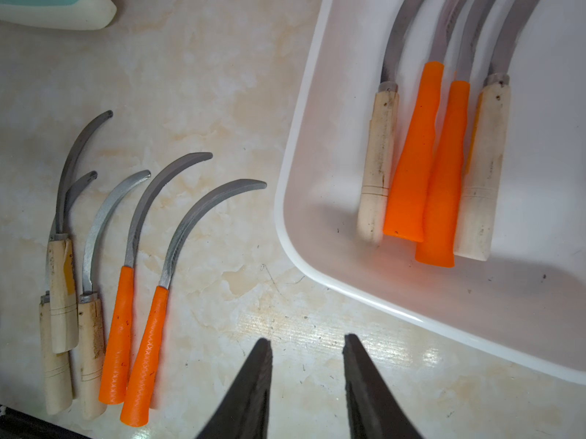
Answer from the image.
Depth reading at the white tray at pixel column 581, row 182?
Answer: About 18.0 centimetres.
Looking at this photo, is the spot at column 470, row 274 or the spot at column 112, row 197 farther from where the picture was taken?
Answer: The spot at column 112, row 197.
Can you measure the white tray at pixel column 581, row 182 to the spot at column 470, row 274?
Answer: About 10.8 centimetres.
